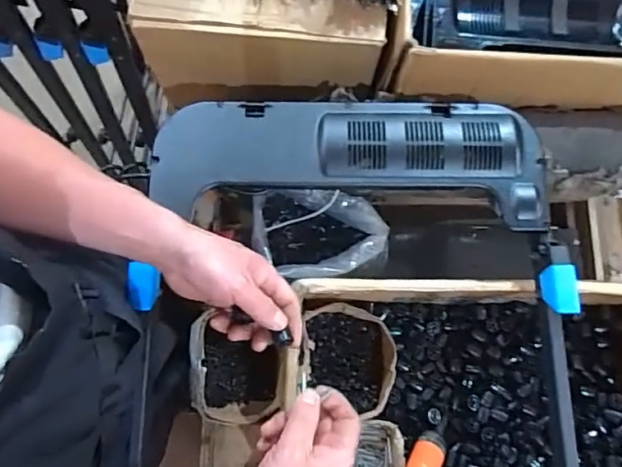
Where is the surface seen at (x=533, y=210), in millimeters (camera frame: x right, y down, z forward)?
(272, -28, 621)

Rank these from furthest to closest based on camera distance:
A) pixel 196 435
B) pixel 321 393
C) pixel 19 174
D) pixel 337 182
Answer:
pixel 196 435 > pixel 337 182 > pixel 321 393 > pixel 19 174

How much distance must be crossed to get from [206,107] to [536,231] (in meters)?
0.429

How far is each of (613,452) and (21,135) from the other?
0.817 m

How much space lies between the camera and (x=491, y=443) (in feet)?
2.368

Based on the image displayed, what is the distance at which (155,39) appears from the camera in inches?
26.95

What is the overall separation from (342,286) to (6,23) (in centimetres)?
56.9

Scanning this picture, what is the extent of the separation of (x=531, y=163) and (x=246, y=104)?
364 mm

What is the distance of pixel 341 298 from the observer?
72.3 cm

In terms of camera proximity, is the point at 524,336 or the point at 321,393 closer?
the point at 321,393

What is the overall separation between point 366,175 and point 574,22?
39.1 centimetres

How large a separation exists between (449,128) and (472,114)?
0.110 ft

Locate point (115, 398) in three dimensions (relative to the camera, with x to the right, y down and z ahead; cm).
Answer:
(-17.8, 15.0, 46.7)

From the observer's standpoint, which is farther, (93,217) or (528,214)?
(528,214)

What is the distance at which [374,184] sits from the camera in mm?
617

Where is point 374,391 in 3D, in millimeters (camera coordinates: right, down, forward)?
(93, 227, 738)

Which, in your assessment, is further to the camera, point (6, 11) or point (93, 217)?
point (6, 11)

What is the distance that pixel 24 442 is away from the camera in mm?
328

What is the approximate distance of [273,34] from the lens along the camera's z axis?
0.656 m

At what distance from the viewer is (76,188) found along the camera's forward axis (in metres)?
0.463

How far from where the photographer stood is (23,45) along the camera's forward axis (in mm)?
725

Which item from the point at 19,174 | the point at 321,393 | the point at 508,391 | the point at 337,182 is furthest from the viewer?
the point at 508,391

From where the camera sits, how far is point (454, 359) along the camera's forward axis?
763 millimetres
